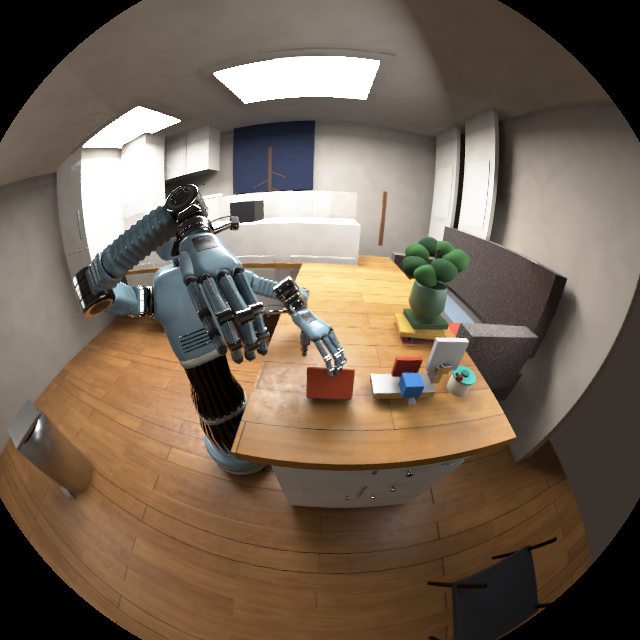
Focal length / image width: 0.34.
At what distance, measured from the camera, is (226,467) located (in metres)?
1.087

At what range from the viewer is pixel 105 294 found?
295mm

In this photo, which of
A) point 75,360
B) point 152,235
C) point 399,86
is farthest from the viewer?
point 75,360

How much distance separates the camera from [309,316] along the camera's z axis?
637 mm

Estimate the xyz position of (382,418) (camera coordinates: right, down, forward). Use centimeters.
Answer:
(19.1, 30.1, 61.0)

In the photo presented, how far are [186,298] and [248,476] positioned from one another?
1.258 m

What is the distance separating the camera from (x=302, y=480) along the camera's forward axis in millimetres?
695

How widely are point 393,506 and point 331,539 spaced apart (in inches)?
17.75

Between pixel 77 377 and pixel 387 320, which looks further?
pixel 77 377

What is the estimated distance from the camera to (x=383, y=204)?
5.484 ft

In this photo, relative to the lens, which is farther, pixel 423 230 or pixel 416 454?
pixel 423 230

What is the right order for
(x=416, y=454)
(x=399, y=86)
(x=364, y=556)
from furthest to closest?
1. (x=399, y=86)
2. (x=364, y=556)
3. (x=416, y=454)

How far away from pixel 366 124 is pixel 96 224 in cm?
380.7

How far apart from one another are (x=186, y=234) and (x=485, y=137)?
2530mm

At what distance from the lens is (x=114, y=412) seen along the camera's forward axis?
1367 millimetres

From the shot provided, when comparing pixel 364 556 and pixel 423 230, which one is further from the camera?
pixel 423 230

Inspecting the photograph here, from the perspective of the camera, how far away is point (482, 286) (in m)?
1.597

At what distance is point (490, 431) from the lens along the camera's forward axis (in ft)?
1.679

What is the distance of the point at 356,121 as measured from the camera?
211.7 cm

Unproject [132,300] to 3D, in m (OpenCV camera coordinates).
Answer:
(-0.539, -0.056, 0.472)

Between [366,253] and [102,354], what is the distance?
14.012ft

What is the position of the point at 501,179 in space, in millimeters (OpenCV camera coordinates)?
(1799, -1392, 1334)

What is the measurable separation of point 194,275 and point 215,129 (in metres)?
3.466
